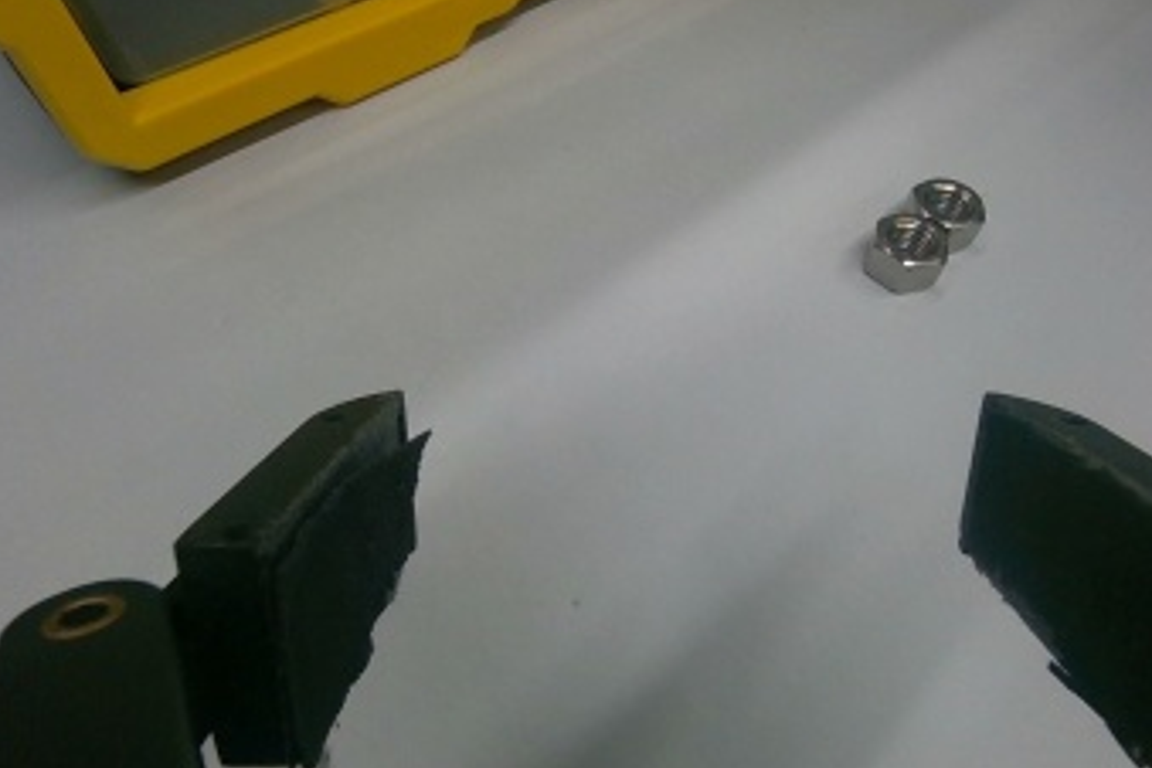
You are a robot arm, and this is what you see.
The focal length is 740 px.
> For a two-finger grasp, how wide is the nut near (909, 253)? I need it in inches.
Around 0.9 inches, I'd say.
